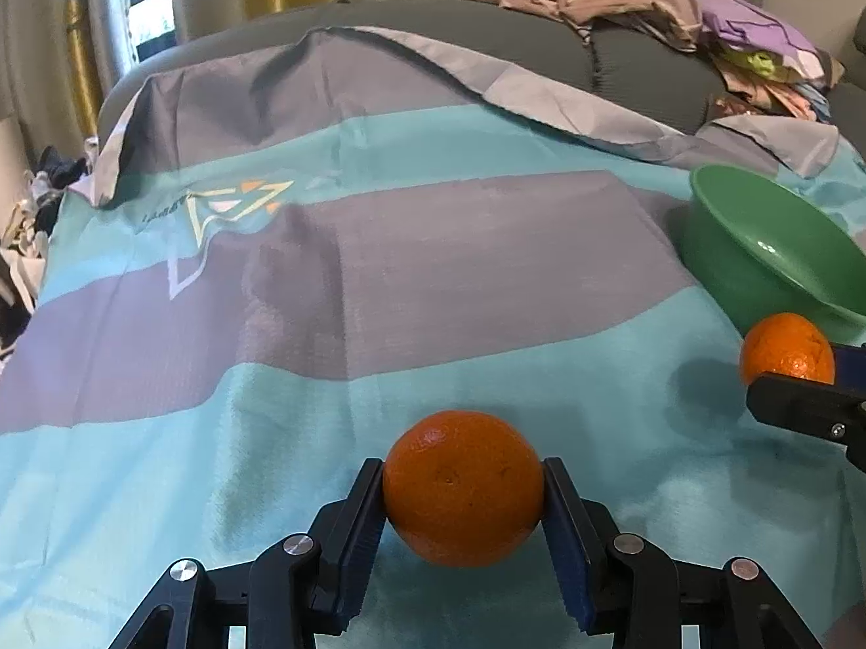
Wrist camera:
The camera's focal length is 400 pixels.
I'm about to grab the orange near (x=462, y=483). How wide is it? My estimate is 4.2 centimeters.
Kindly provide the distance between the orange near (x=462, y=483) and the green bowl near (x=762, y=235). Best guess: 40.5 centimeters.
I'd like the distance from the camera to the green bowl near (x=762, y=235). Its depth is about 31.4 centimeters.
